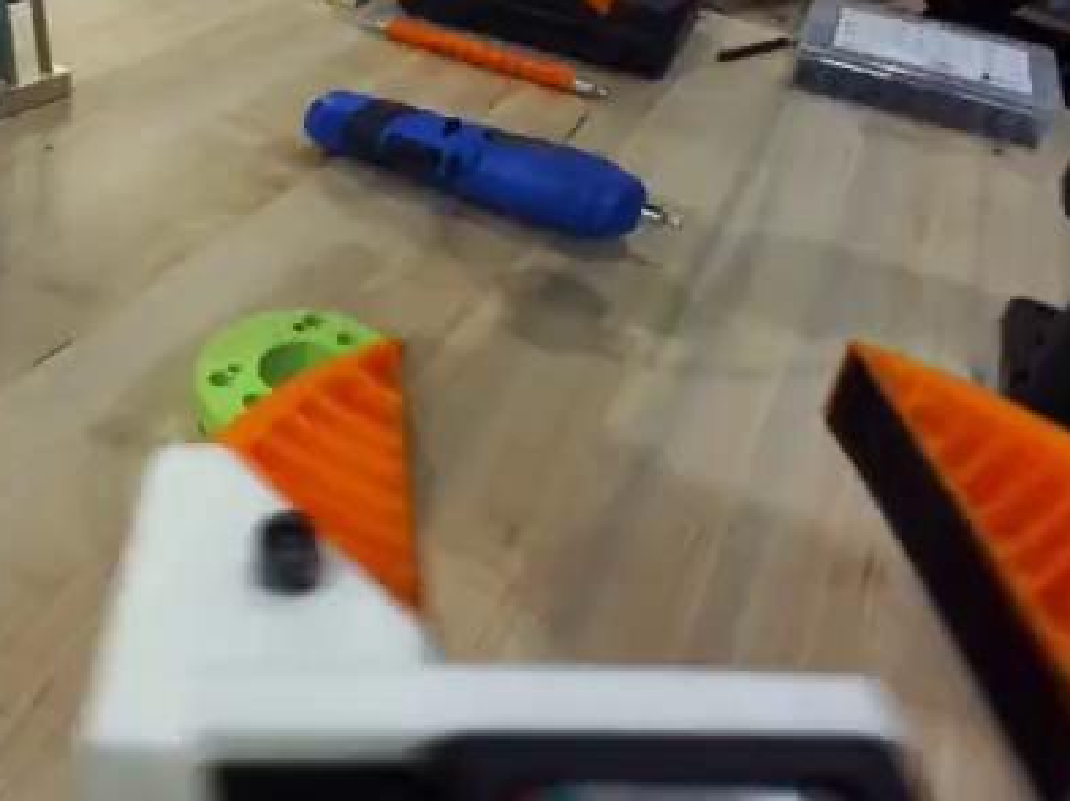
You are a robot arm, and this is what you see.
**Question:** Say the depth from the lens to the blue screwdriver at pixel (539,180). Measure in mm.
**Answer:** Roughly 541 millimetres from the viewpoint.

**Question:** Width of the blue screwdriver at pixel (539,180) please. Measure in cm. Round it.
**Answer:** Maybe 4 centimetres.

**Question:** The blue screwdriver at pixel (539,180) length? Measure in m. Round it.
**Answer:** It's about 0.23 metres long.

